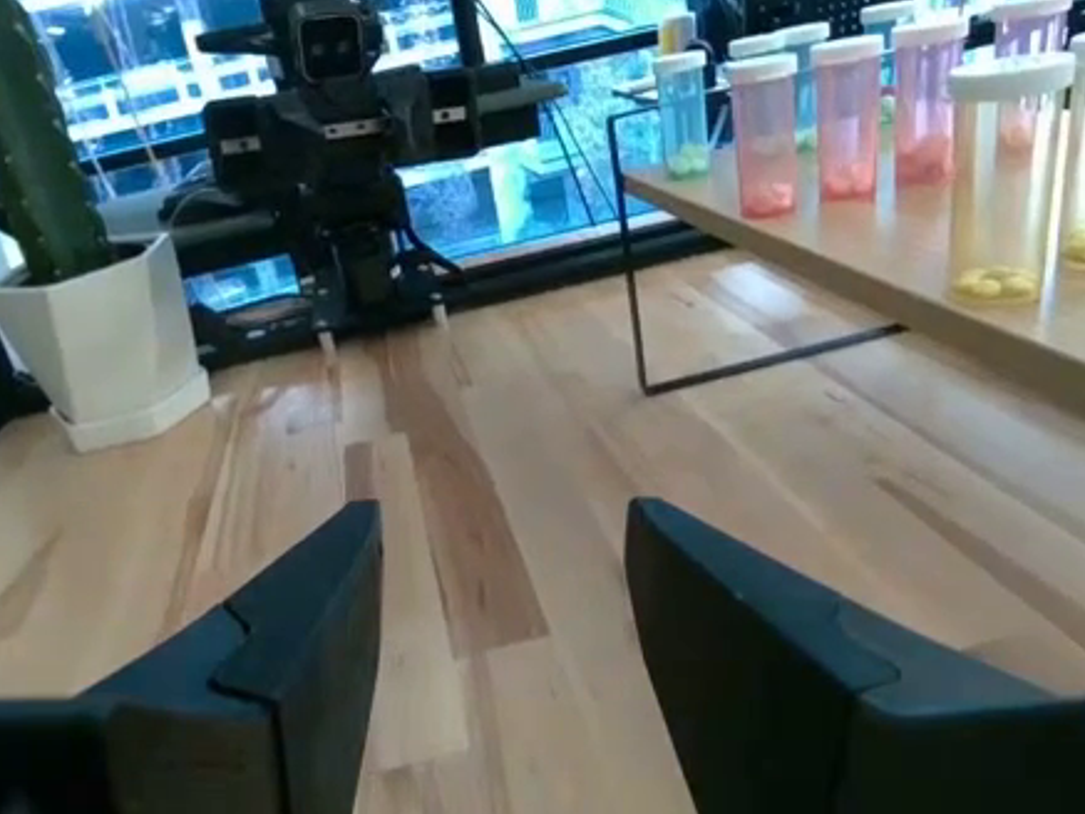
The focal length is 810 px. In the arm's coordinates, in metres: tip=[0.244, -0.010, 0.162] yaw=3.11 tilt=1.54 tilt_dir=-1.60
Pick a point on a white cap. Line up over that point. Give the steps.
White cap: at (1016, 78)
Where the gripper would land: below the picture
Gap right in the picture ~ 0.135 m
Gap up in the picture ~ 0.109 m
Picture right, in the arm's axes = (cos(yaw), sin(yaw)) = (cos(3.11), sin(3.11)) = (-1.000, 0.032)
Picture up, in the arm's axes = (-sin(yaw), cos(yaw)) = (-0.032, -1.000)
Move = gap right * picture right + gap up * picture up = 0.135 * (-1.000, 0.032) + 0.109 * (-0.032, -1.000) = (-0.138, -0.105) m
New position = tip + move = (0.244, -0.010) + (-0.138, -0.105) = (0.106, -0.115) m
Distance to move = sqrt((-0.138)**2 + (-0.105)**2) = 0.173 m
Already lined up (within 0.02 m)? 0.173 >= 0.02, so no
